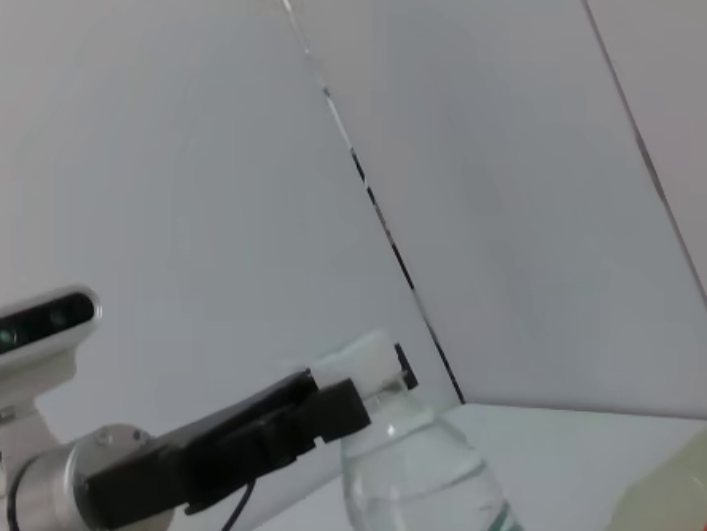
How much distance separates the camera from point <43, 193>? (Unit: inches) Roughly 34.9 in.
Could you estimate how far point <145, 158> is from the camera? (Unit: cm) Roughly 92.5 cm.
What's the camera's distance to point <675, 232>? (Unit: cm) Point <675, 232> sits about 66.9 cm away.
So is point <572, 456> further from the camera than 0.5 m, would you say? yes
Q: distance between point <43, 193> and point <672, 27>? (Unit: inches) Looks like 22.2 in.
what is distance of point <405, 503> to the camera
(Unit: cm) Depth: 33.1 cm.
